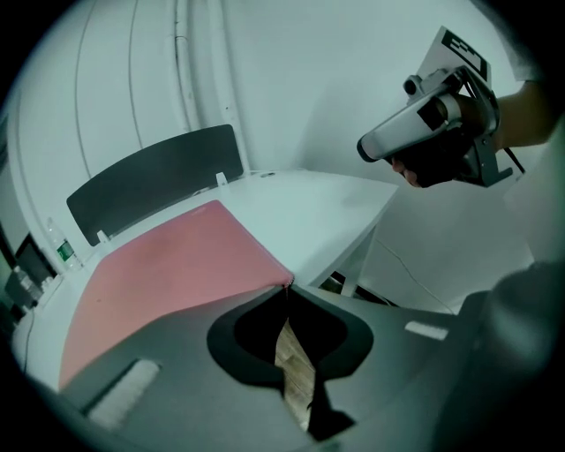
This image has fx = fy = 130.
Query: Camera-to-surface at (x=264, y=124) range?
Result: 659 mm
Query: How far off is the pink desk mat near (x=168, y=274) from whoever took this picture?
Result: 149 mm
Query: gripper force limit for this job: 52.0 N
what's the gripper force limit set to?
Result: 52.0 N
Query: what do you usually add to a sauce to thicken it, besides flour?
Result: cornstarch mixed with cold water
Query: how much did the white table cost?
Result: can't tell from the photo
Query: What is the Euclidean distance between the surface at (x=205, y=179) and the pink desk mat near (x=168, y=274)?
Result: 473 mm
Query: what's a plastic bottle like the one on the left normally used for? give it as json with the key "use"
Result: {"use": "holding water or other drinks"}
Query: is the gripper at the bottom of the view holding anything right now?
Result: no, it doesn't look like it's holding anything.
